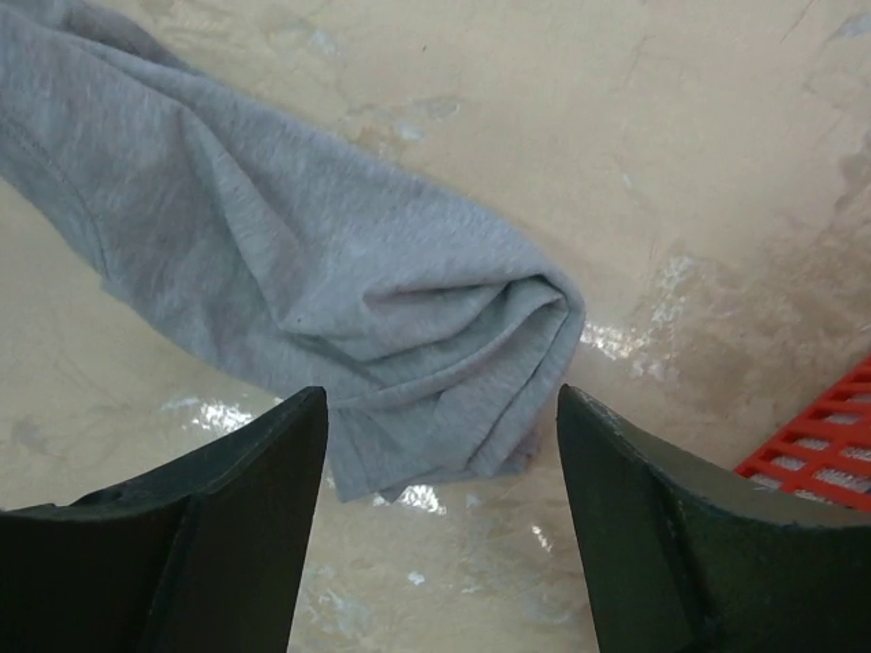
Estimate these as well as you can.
the grey fabric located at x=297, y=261 left/right of gripper	Left.
remaining fingertip advance to the grey fabric	10cm.
